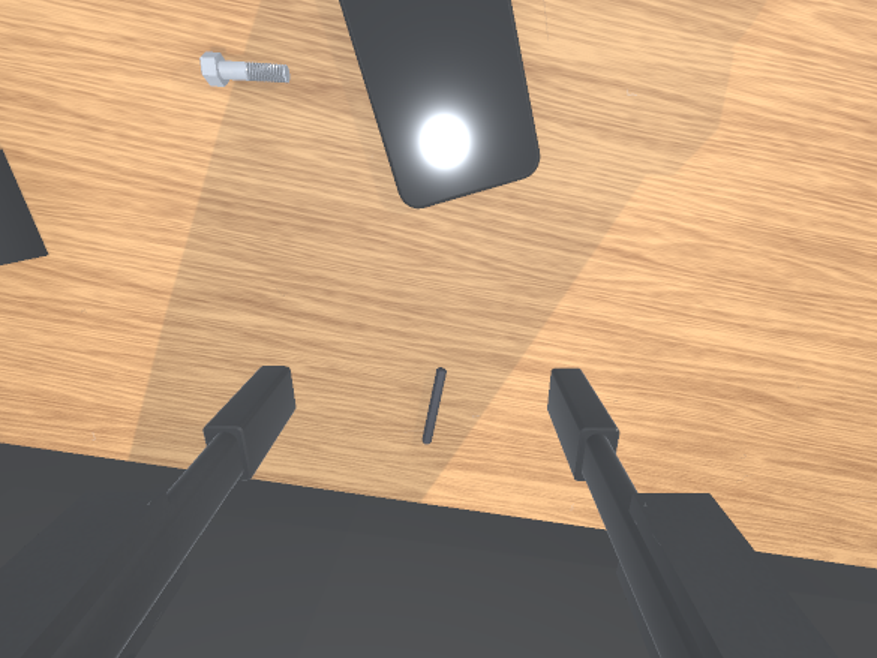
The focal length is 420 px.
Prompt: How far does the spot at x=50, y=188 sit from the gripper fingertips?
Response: 240mm.

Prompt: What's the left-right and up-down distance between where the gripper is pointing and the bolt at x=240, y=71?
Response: Left: 89mm, up: 115mm.

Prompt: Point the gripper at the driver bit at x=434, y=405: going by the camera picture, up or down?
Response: Down.

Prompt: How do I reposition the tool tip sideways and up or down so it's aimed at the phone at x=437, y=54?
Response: Right: 4mm, up: 122mm.

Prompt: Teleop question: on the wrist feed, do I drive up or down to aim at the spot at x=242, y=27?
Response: Up.

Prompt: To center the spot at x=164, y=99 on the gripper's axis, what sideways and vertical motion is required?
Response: Left: 134mm, up: 104mm.

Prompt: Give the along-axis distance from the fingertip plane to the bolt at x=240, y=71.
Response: 101mm.

